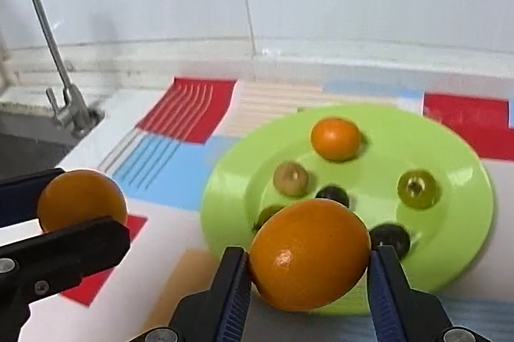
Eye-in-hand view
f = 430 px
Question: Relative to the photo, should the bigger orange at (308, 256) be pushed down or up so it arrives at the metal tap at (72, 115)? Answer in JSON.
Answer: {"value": "up"}

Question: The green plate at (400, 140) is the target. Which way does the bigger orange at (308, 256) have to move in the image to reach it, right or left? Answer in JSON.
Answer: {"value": "right"}

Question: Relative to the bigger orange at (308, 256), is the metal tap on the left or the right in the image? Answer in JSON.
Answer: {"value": "left"}

